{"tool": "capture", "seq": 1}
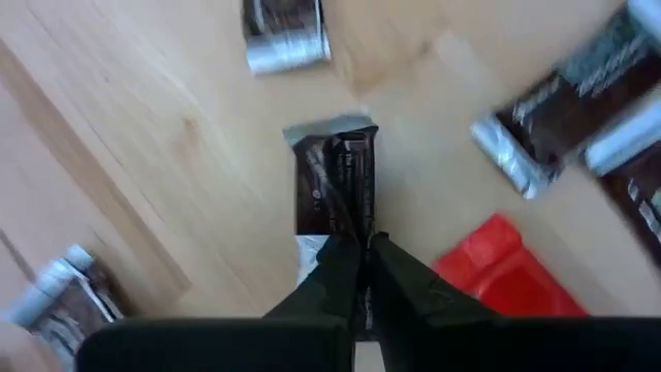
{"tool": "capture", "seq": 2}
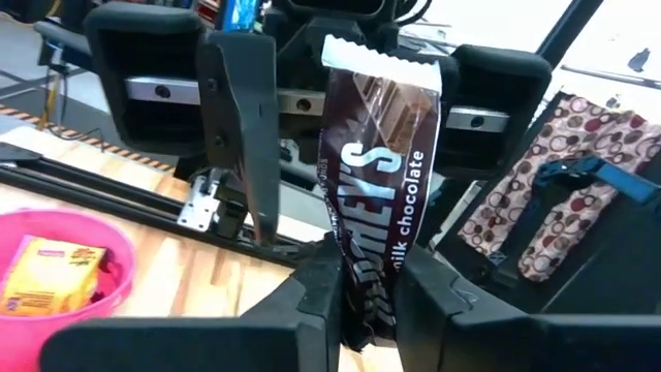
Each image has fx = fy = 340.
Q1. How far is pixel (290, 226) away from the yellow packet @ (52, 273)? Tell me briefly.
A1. From pixel (290, 226) to the yellow packet @ (52, 273) it is 47.7 centimeters.

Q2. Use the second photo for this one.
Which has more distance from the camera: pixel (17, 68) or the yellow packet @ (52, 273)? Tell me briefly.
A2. Comparing pixel (17, 68) and the yellow packet @ (52, 273), the more distant object is pixel (17, 68).

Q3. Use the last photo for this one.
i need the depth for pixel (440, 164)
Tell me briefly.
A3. Pixel (440, 164) is at a depth of 17.2 centimeters.

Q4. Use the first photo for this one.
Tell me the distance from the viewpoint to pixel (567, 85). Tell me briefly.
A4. From the lens, pixel (567, 85) is about 11.0 centimeters away.

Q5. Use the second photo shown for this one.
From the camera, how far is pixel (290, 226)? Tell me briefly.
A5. The range from the camera to pixel (290, 226) is 78.3 centimeters.

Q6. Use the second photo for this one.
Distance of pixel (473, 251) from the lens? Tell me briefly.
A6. Seen from the camera, pixel (473, 251) lies at a depth of 279.6 centimeters.

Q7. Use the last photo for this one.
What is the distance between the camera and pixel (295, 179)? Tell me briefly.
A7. In camera coordinates, pixel (295, 179) has a depth of 96.8 centimeters.

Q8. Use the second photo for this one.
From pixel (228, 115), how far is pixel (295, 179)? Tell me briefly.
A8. Measured in 3D, the distance from pixel (228, 115) to pixel (295, 179) is 84.1 centimeters.

